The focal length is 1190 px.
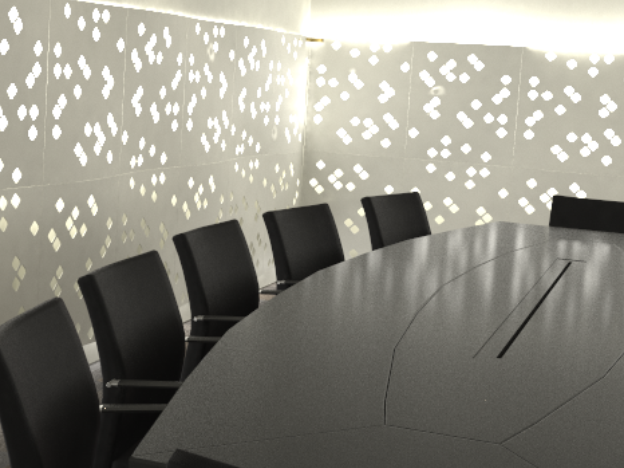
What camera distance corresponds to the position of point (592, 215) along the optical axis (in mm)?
4997

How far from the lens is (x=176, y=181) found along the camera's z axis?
518 cm

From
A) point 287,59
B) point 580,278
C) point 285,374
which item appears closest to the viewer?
point 285,374

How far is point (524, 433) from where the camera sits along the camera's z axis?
190 centimetres

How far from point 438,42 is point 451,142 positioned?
558 millimetres

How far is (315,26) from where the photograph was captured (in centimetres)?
694

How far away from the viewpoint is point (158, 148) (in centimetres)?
500

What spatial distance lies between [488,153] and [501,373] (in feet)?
14.5

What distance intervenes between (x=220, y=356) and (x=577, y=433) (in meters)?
0.68

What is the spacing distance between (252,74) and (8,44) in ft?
7.53

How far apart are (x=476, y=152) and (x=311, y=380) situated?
463 centimetres

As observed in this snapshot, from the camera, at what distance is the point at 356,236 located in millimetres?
6862

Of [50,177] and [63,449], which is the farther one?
[50,177]

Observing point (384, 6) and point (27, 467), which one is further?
point (384, 6)

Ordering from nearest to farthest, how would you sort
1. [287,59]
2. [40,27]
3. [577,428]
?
[577,428], [40,27], [287,59]

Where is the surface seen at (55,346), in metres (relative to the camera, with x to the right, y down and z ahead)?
(-0.46, 0.20, 2.10)

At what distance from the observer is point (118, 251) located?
15.4 ft

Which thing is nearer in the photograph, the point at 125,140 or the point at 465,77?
the point at 125,140

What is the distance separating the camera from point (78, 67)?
13.9 ft

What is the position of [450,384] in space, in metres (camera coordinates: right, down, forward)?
(0.25, 0.27, 2.18)

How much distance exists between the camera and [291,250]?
151 inches

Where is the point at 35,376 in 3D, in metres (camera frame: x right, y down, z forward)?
(-0.46, 0.24, 1.97)

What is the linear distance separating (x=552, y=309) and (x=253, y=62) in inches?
127
